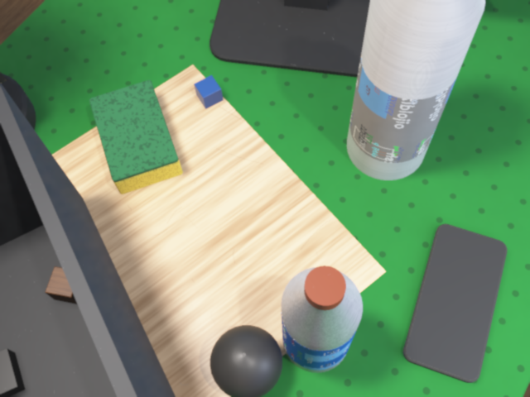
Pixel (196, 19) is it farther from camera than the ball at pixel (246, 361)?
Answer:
yes
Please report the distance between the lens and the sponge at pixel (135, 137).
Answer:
The camera is 0.66 meters from the sponge at pixel (135, 137).
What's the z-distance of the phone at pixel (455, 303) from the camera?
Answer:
It's about 0.60 meters away.
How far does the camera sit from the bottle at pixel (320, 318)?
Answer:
The depth is 0.46 meters.
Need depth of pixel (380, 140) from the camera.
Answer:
Somewhere near 0.60 meters.
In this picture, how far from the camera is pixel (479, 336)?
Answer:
0.59 meters, roughly.
